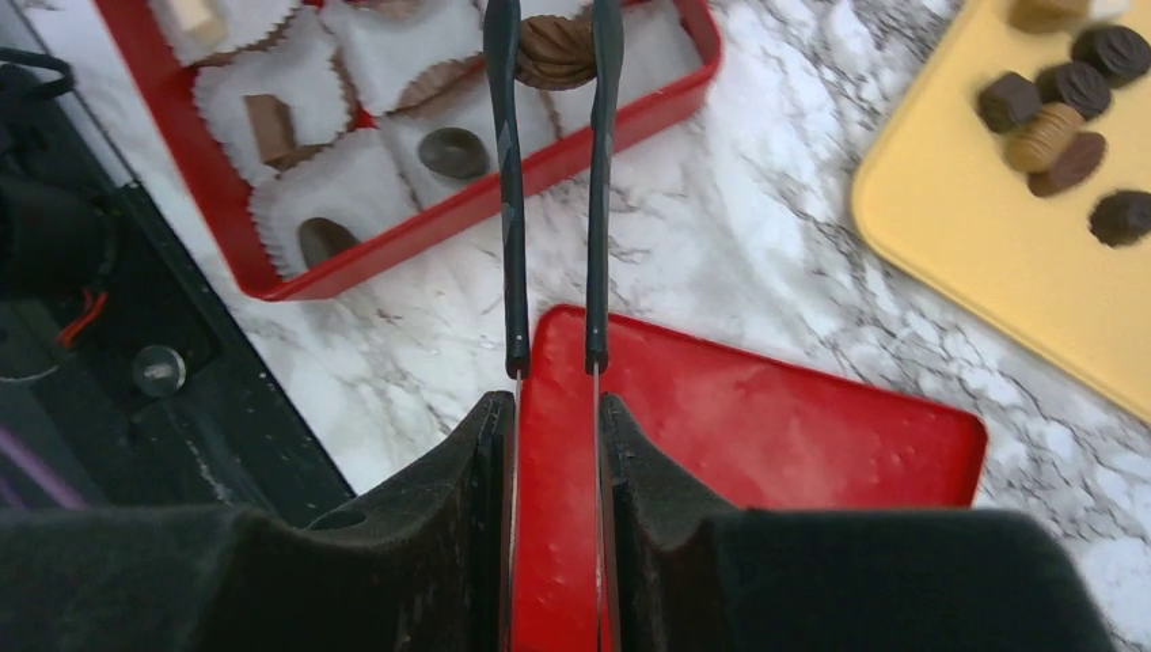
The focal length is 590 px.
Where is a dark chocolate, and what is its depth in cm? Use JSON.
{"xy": [1072, 84], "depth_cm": 28.6}
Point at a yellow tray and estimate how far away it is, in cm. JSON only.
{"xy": [996, 245], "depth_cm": 30.8}
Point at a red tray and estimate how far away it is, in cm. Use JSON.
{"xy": [665, 107], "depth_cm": 27.3}
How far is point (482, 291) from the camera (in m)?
0.327
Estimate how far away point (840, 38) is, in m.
0.307
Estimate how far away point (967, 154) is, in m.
0.305
